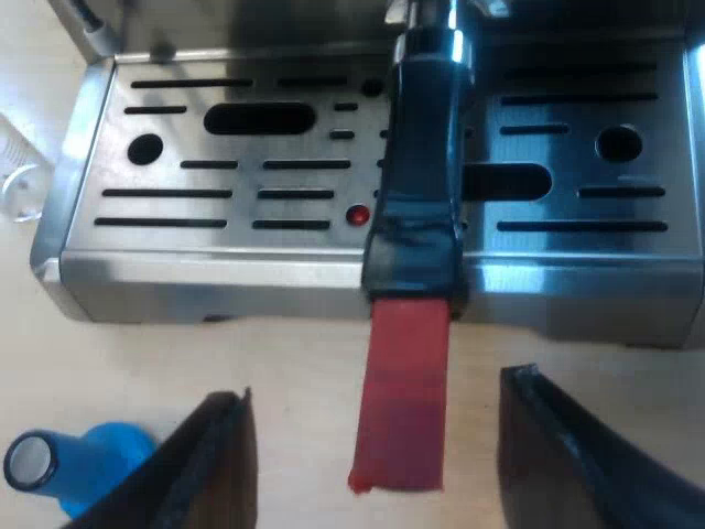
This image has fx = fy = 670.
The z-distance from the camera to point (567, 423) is 0.092 metres.
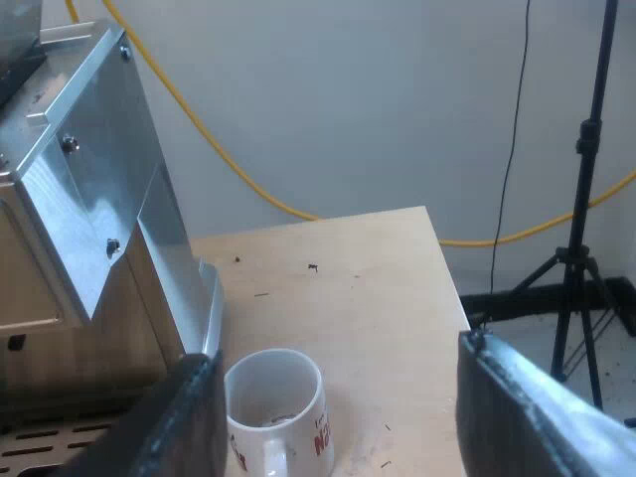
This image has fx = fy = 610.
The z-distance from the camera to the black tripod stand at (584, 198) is 1.135 metres.
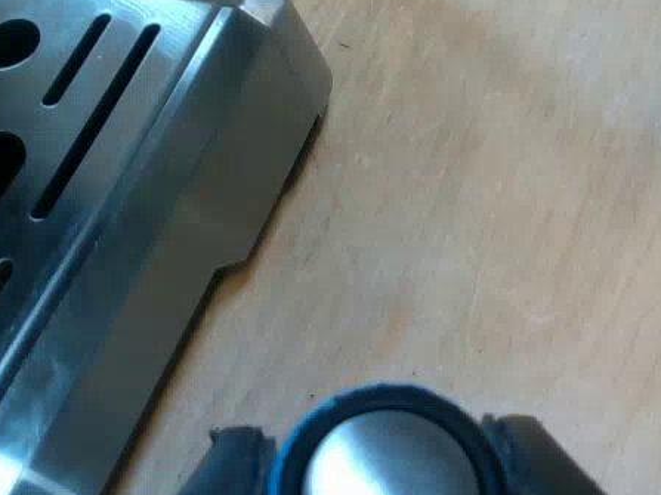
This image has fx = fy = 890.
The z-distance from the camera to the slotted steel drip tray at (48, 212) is 0.225 metres.
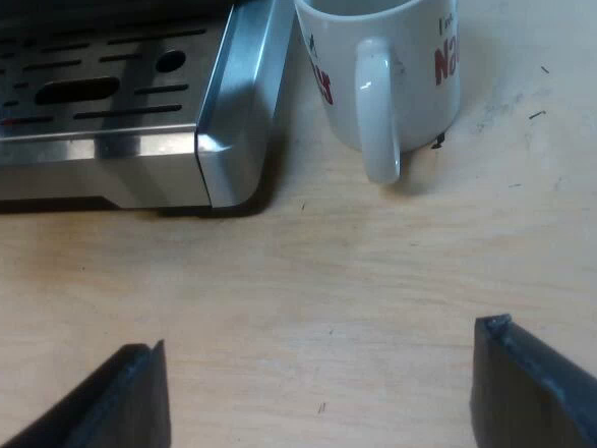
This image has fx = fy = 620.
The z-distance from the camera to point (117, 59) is 0.378 metres.
